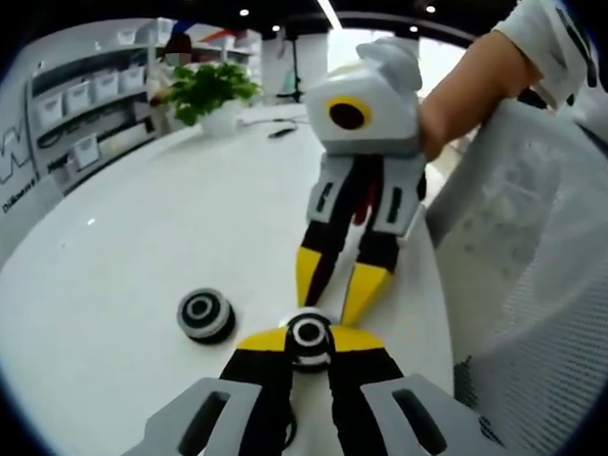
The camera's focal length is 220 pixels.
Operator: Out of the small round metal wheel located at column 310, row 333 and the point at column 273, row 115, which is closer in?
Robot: The small round metal wheel located at column 310, row 333.
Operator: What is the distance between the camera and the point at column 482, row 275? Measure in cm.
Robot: Roughly 101.8 centimetres.
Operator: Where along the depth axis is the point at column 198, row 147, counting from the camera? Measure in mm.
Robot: Roughly 591 millimetres.
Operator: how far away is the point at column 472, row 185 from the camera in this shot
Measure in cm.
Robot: Roughly 19.5 centimetres.
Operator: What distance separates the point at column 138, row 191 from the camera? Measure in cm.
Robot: Roughly 36.6 centimetres.
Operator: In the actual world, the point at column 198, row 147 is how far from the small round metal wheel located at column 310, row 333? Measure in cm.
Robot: Roughly 65.5 centimetres.
